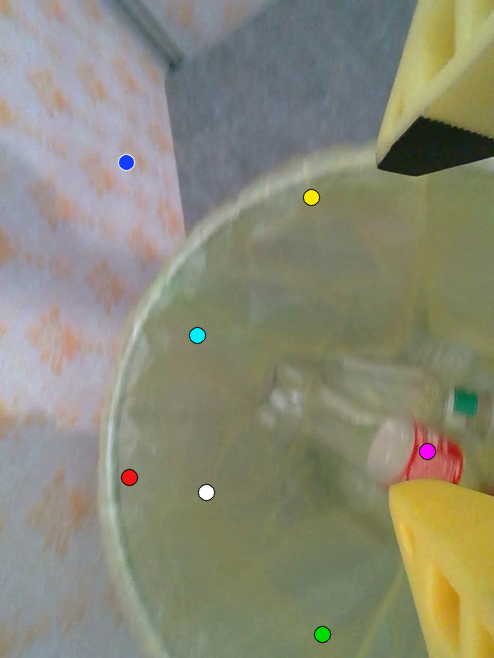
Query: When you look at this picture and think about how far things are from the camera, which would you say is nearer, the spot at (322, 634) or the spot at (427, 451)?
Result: spot at (322, 634)
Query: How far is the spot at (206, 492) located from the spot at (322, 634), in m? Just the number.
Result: 0.098
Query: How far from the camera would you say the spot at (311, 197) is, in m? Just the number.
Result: 0.200
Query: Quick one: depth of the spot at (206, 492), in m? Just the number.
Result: 0.254
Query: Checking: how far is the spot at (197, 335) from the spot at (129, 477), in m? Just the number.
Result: 0.088
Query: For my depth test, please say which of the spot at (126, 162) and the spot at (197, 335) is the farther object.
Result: spot at (126, 162)
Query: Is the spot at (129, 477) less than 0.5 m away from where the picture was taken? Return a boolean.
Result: true
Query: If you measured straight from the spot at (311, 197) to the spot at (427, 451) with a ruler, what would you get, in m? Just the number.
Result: 0.240
